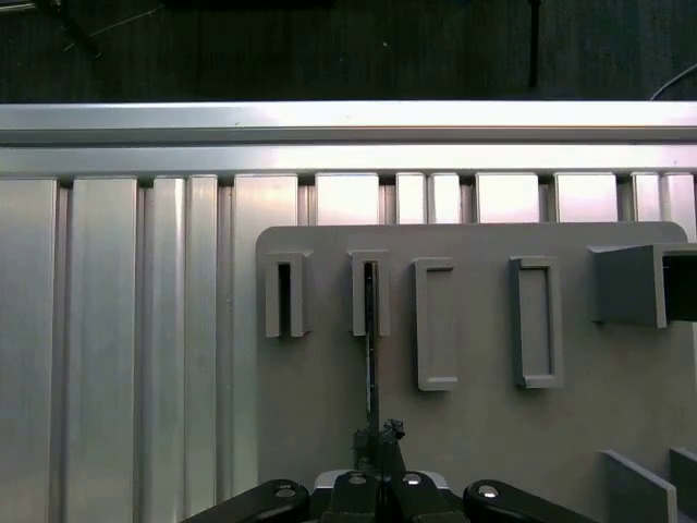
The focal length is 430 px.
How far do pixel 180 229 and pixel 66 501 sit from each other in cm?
13.9

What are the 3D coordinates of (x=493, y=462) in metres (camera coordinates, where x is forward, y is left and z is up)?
(0.199, -0.068, -0.091)

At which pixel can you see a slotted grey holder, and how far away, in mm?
(370, 295), 183 mm

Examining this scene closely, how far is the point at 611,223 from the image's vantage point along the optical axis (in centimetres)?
20.6

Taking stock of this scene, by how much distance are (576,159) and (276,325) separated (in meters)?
0.167

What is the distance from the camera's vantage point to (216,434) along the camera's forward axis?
8.03 inches

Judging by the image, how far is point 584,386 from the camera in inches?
7.92

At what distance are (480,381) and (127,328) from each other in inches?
6.65

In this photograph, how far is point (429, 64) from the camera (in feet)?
3.454

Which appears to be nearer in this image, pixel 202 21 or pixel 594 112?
pixel 594 112

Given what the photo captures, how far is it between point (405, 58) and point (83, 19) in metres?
0.802

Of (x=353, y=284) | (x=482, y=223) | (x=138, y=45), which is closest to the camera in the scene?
(x=353, y=284)

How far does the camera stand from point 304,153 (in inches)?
8.33

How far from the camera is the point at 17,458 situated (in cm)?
20.2

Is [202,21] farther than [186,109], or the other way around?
[202,21]

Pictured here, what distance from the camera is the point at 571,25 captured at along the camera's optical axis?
107.9cm

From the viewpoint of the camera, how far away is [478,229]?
0.668ft

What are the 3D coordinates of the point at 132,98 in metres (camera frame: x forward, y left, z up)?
(1.042, 0.523, 0.411)
